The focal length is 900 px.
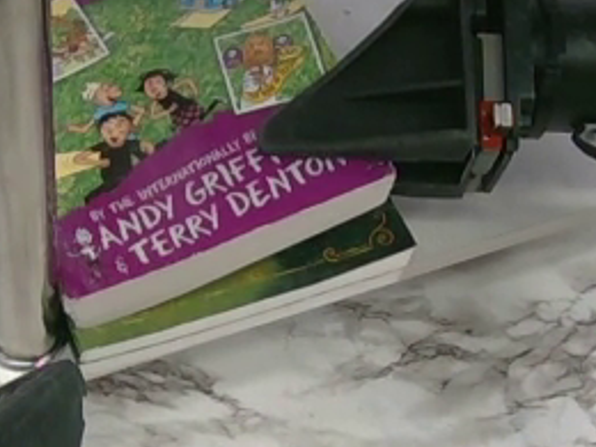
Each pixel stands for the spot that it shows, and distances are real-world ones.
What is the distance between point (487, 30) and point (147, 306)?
0.17 metres

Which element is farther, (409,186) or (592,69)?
(409,186)

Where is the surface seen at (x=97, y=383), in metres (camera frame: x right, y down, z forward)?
(-0.092, 0.074, 0.422)

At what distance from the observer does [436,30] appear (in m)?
0.35

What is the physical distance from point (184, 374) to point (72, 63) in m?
0.15

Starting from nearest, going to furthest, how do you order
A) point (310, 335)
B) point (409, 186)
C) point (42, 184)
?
point (42, 184) < point (409, 186) < point (310, 335)

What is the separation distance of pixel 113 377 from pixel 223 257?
0.372 feet

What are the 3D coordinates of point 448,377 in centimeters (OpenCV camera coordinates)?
(7.8, 8.0, 46.1)

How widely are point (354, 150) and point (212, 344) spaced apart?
14.8 centimetres

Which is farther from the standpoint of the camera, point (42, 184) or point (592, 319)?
point (592, 319)

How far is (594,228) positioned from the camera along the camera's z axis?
0.54 metres

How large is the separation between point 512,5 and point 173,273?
0.537 ft

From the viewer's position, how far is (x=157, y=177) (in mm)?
354

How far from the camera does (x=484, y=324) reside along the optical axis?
19.06 inches

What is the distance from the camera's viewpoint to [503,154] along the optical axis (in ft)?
1.13

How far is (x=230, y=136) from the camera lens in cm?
36.1

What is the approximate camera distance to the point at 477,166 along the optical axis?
0.35 metres

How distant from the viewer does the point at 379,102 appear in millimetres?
348

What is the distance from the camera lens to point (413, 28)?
1.160ft

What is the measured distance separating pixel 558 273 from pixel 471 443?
0.420 feet

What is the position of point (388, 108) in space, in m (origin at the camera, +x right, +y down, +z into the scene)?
(0.035, -0.044, 0.347)

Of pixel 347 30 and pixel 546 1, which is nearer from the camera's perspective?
pixel 546 1

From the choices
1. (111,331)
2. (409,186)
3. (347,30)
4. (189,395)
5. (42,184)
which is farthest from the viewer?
(347,30)
